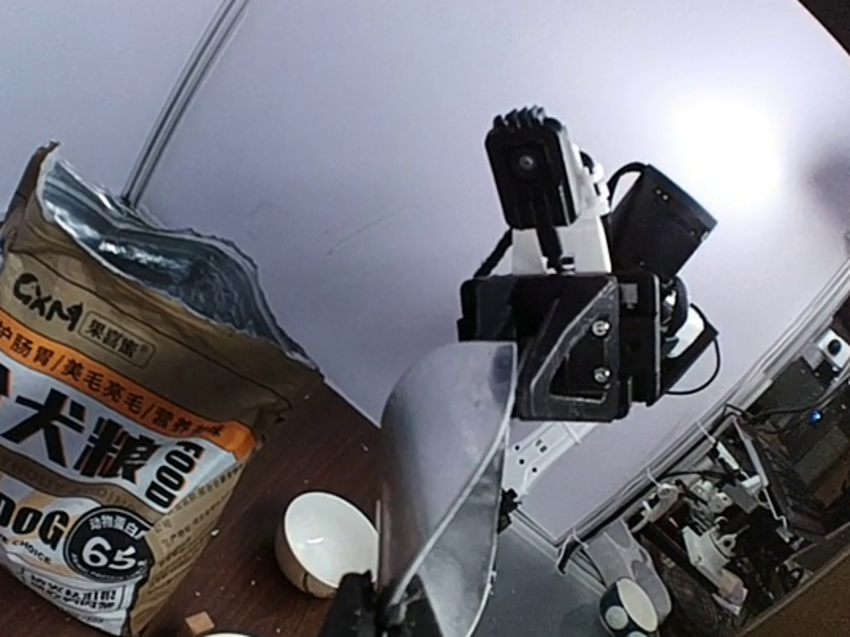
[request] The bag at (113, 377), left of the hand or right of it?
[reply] The answer is left.
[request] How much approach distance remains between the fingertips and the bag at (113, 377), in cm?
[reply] 15.5 cm along the approach axis.
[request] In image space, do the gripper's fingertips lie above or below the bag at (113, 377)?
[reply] The gripper's fingertips appear below the bag at (113, 377) in the image.
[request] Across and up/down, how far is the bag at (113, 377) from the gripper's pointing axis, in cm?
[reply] Go 13.9 cm left and 4.4 cm down.
